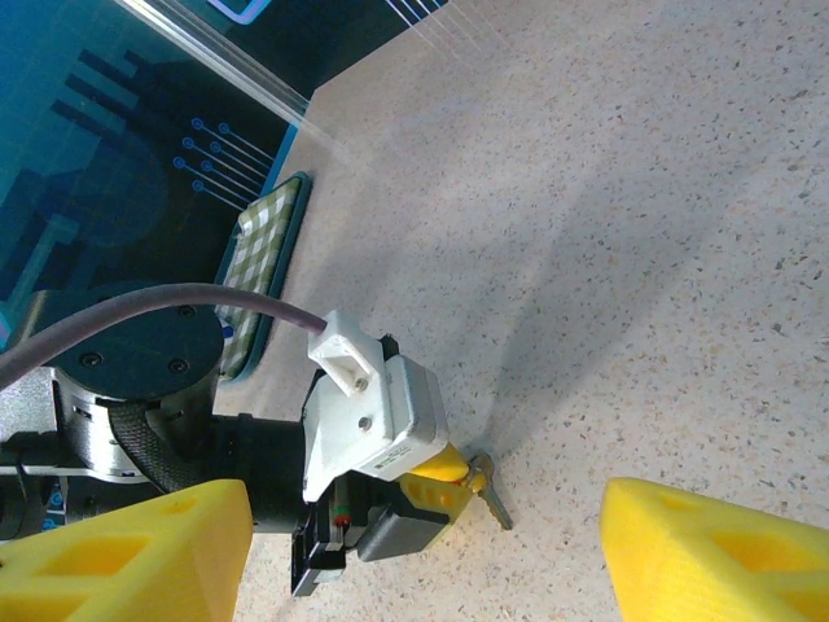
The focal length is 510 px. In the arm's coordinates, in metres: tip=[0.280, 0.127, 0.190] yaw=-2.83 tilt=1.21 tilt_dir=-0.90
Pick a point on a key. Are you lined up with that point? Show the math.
Key: at (494, 498)
Going straight down, the gripper lands at: (738, 587)
Offset right in the image: about -0.111 m
Offset up in the image: about 0.056 m
Image right, in the arm's axes = (cos(yaw), sin(yaw)) = (cos(-2.83), sin(-2.83)) = (-0.952, -0.307)
Image up, in the arm's axes = (-sin(yaw), cos(yaw)) = (0.307, -0.952)
Move = offset right * image right + offset up * image up = -0.111 * (-0.952, -0.307) + 0.056 * (0.307, -0.952) = (0.123, -0.019) m
New position = tip + move = (0.280, 0.127) + (0.123, -0.019) = (0.403, 0.108) m
Length of the move = sqrt(0.123^2 + (-0.019)^2) = 0.124 m
Lined up (within 0.02 m)? 0.124 >= 0.02, so no
